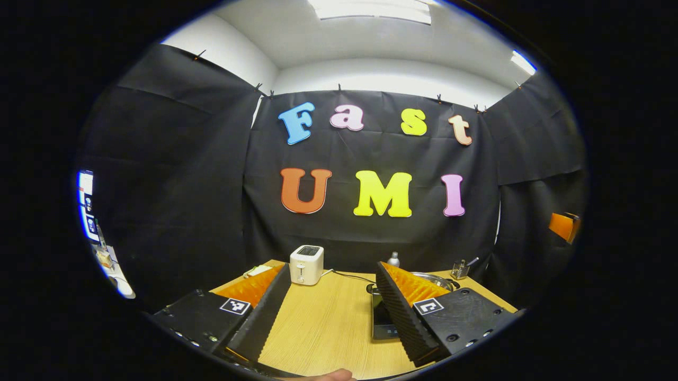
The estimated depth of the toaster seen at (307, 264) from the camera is 23.2 inches.
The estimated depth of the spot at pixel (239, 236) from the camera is 34.0 inches.
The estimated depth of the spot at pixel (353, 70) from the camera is 48.7 inches.
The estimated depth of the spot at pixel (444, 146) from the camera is 37.5 inches.
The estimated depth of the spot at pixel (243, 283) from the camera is 3.6 inches.
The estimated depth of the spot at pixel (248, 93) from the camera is 34.6 inches.
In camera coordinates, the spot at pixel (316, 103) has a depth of 41.0 inches.
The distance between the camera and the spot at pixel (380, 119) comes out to 39.5 inches.
